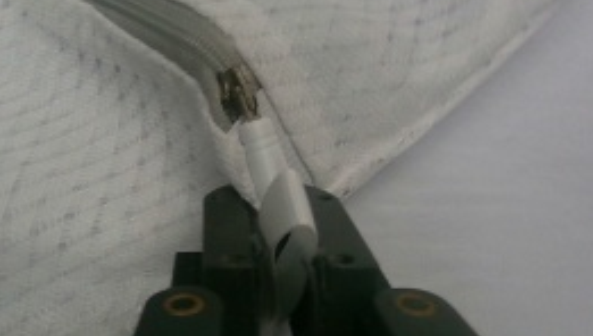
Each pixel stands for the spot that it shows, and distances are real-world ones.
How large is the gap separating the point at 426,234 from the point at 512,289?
22 millimetres

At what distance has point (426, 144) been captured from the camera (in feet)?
0.373

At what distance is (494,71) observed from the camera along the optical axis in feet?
0.452

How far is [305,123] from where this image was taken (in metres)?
0.107

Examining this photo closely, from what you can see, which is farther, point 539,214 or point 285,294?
point 539,214

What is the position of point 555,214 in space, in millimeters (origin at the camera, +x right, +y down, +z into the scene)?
(61, 11, 127)

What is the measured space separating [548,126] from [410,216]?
48mm

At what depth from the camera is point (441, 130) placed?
120mm

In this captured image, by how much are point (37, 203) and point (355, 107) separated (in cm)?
7.2

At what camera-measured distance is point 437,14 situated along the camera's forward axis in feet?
0.420

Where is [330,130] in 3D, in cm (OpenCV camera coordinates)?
(0.7, -0.8, 10.9)

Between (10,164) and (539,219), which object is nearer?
(10,164)

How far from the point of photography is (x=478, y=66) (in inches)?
5.27

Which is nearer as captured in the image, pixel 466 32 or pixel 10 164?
pixel 10 164

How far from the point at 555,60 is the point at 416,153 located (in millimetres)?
58

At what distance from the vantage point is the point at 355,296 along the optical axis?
0.072 metres

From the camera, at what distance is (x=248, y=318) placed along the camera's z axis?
71 millimetres
